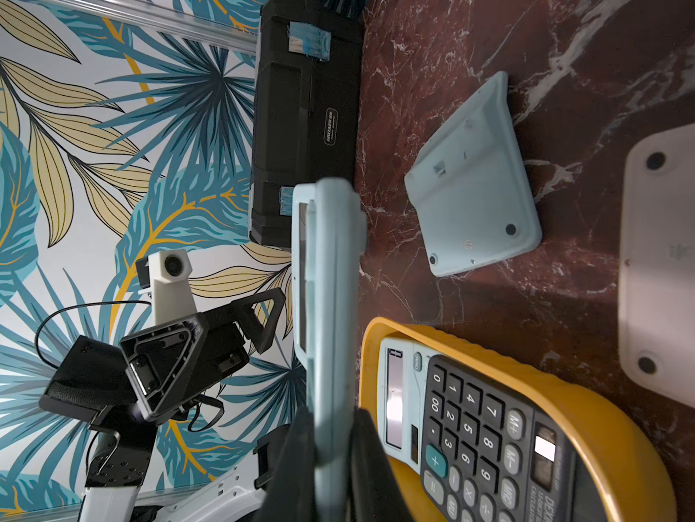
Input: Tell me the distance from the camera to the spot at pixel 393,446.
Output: ~317 mm
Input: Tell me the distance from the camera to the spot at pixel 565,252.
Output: ~203 mm
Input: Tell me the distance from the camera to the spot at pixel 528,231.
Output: ~215 mm
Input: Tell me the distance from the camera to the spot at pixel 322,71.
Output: ~504 mm
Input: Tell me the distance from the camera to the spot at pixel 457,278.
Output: ~297 mm
